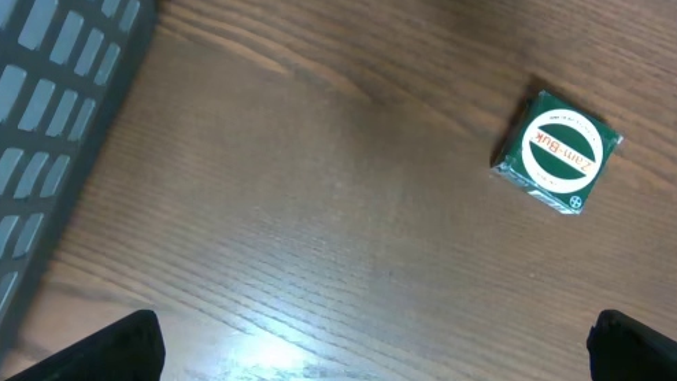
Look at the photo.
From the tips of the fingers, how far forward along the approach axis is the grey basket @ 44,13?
Estimated 5.4 in.
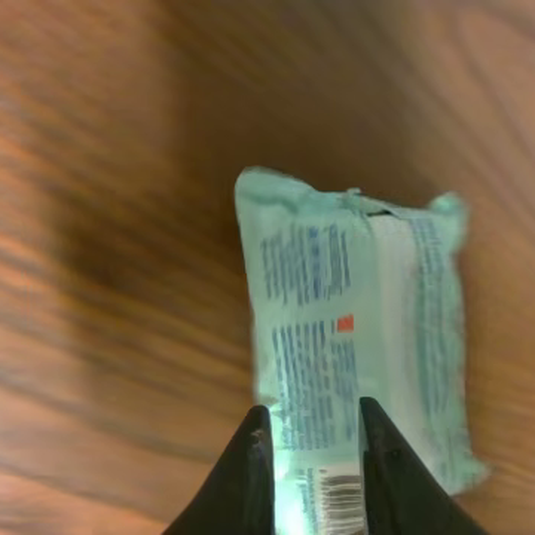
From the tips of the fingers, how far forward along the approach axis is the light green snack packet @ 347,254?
Estimated 2.1 in.
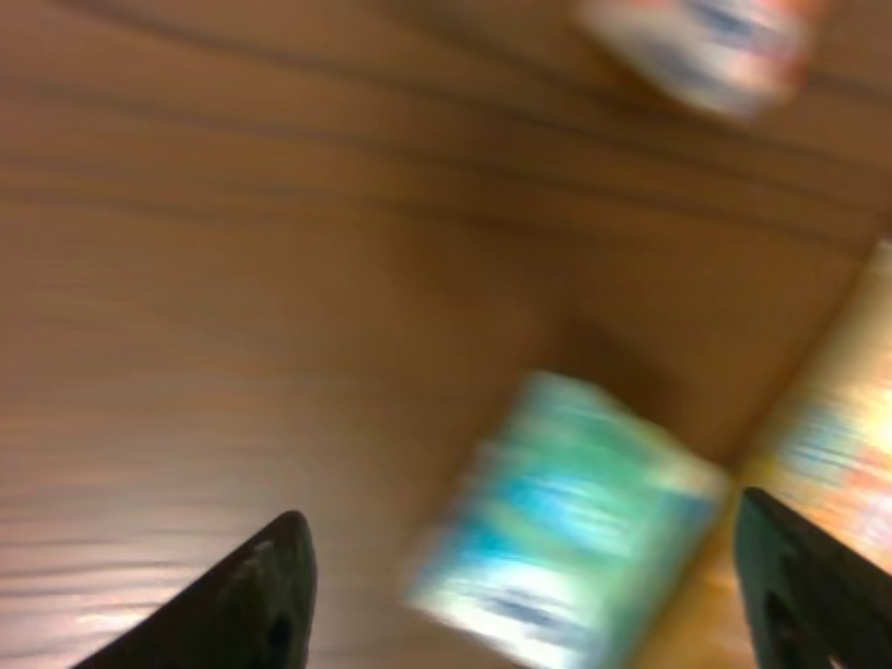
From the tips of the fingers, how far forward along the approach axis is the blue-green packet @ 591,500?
Estimated 2.3 in.
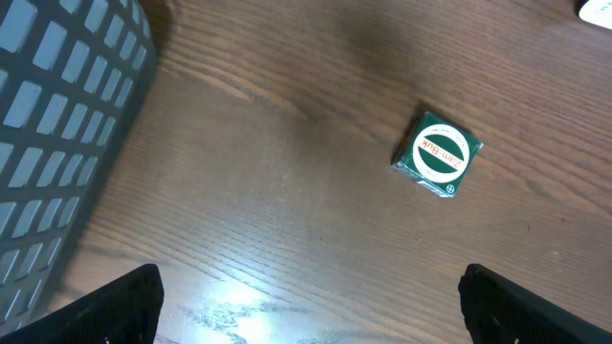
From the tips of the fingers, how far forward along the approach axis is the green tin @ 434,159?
Estimated 7.9 in.
